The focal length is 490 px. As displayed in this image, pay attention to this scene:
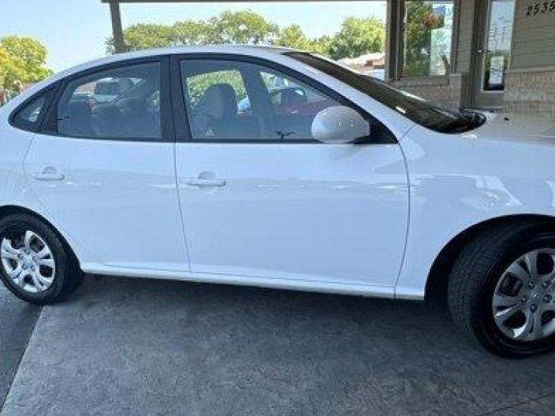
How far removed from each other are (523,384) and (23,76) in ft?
252

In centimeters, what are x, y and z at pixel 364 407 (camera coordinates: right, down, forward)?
(38, 89, 217)

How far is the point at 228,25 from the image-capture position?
181ft

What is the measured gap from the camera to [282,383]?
7.73 feet

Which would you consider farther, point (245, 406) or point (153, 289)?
point (153, 289)

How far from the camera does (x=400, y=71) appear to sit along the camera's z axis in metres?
13.8

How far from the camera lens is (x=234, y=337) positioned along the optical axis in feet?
9.08

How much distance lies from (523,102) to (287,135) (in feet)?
26.4

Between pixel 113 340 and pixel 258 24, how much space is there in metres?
58.2

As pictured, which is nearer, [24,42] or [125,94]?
[125,94]

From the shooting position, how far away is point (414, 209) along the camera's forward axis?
240cm

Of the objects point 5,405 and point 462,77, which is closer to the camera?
point 5,405

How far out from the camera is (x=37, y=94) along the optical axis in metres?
3.09

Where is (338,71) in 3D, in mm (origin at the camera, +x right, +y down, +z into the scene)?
(342, -784, 2862)

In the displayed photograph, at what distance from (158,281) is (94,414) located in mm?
1494

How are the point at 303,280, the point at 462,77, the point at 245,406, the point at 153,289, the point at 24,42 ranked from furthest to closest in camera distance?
1. the point at 24,42
2. the point at 462,77
3. the point at 153,289
4. the point at 303,280
5. the point at 245,406

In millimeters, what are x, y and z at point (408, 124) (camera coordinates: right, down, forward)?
(643, -412, 2474)

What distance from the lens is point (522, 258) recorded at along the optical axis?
237 cm

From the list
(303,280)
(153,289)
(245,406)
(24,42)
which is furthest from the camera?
(24,42)

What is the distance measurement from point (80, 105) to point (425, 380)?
251 centimetres

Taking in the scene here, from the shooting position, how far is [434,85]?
11874mm

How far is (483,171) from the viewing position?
7.56 ft

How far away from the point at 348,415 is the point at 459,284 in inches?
33.5
